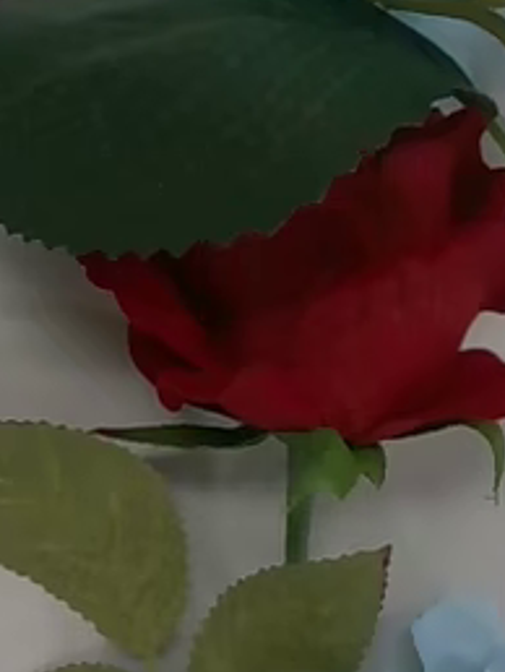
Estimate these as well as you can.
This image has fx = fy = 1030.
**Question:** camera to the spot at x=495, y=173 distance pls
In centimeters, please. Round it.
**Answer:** 19 centimeters

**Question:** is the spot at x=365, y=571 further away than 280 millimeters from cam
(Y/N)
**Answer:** N

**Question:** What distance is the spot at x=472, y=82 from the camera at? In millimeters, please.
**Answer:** 188 millimeters

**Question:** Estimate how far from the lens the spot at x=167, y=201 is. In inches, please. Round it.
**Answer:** 6 inches

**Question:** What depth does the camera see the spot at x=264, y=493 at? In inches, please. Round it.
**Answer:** 9 inches

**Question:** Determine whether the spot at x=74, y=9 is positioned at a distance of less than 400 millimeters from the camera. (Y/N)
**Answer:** Y

